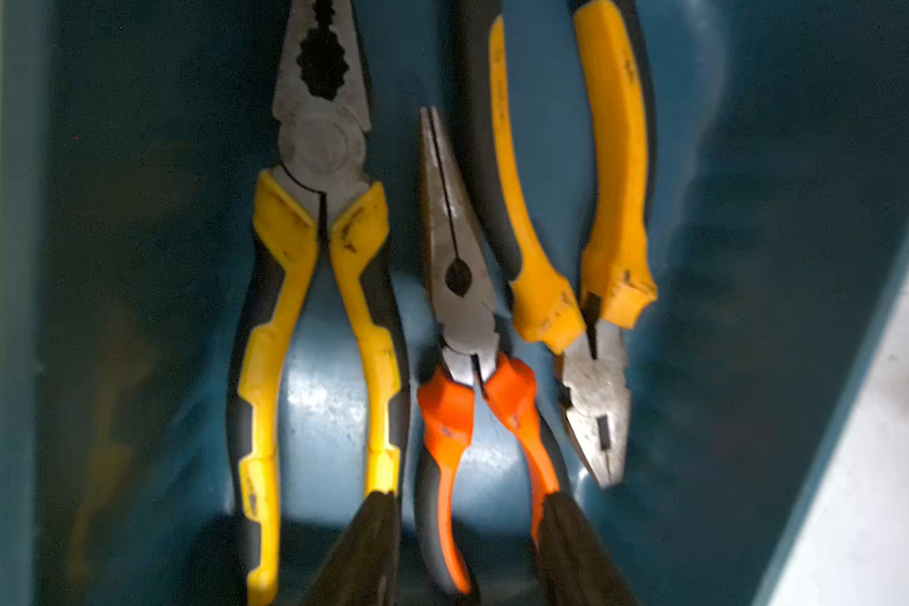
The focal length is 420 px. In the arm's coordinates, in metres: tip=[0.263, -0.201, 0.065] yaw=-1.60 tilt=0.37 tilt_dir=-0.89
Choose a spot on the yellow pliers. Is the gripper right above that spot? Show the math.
Yellow pliers: at (319, 203)
Where the gripper would land: (440, 426)
Offset right in the picture ≈ -0.029 m
Offset up in the picture ≈ 0.063 m
Picture right, in the arm's axes = (cos(yaw), sin(yaw)) = (cos(-1.60), sin(-1.60)) = (-0.029, -1.000)
Picture up, in the arm's axes = (-sin(yaw), cos(yaw)) = (1.000, -0.029)
Move = offset right × picture right + offset up × picture up = -0.029 × (-0.029, -1.000) + 0.063 × (1.000, -0.029) = (0.064, 0.027) m
New position = tip + move = (0.263, -0.201) + (0.064, 0.027) = (0.327, -0.174) m
Distance to move = √(0.064² + 0.027²) = 0.069 m
Lined up (within 0.02 m)? 0.069 ≥ 0.02, so no
